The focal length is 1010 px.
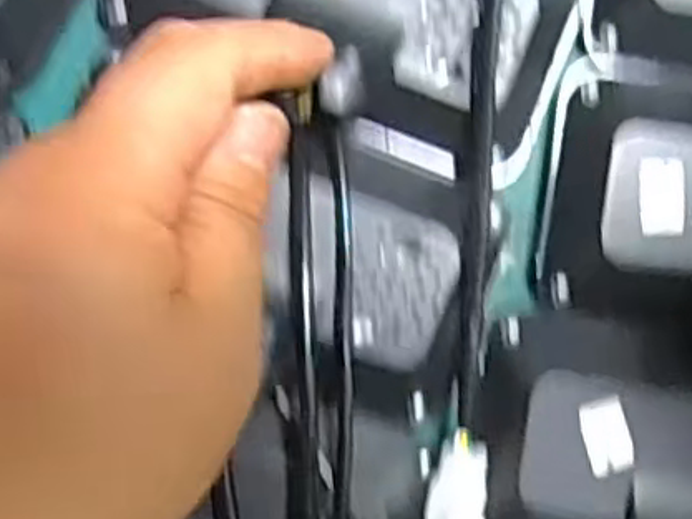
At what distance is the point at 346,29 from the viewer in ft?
1.122

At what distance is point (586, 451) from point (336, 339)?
9.8cm

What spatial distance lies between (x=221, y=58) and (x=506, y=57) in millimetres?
160

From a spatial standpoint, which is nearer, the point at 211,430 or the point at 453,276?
the point at 211,430

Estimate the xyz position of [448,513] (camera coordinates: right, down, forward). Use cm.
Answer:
(3.6, 8.9, 35.6)

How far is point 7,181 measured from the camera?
0.650ft

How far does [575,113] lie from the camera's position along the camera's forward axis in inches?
14.28

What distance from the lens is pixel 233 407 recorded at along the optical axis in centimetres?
20.9

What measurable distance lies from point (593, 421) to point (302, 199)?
0.425ft

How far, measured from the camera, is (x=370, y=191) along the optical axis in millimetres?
346

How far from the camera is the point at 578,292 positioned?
1.196 feet

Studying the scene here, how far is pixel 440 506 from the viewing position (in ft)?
1.169

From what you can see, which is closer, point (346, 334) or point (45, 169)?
point (45, 169)

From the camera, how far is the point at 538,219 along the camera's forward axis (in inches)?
14.63

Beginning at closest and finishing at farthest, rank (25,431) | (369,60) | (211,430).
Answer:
(25,431) < (211,430) < (369,60)

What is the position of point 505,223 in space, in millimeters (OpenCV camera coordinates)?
(59, -13, 367)

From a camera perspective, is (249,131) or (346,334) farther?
(346,334)

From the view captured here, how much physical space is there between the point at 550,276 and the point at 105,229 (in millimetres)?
216

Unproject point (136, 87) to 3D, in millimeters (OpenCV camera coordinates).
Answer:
(-41, -34, 201)

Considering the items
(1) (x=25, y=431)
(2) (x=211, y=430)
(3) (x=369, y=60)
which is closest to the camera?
(1) (x=25, y=431)

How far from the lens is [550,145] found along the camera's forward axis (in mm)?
368

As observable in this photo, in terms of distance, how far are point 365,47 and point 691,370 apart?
0.543ft

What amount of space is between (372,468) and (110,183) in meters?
0.196
